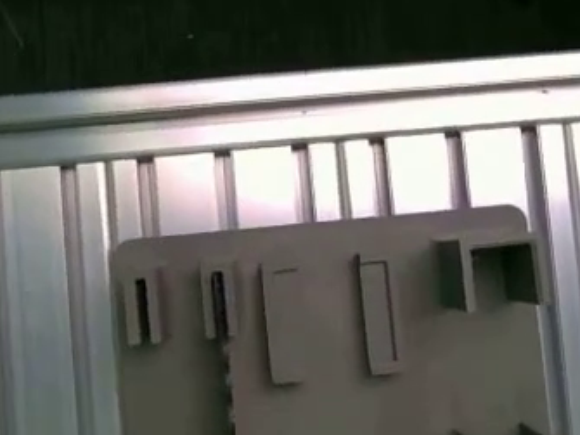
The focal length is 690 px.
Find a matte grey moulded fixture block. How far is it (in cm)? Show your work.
Pixel: (284, 349)
Edge pixels: (124, 425), (545, 387)
Apparent size = √((545 − 124)² + (425 − 387)²) = 423 px
Real size ≈ 20.9 cm
Depth = focal length × real size / apparent size = 690 × 20.9 / 423 = 34.1 cm
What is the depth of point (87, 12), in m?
1.133
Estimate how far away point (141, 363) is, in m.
0.338
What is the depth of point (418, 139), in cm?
35.2
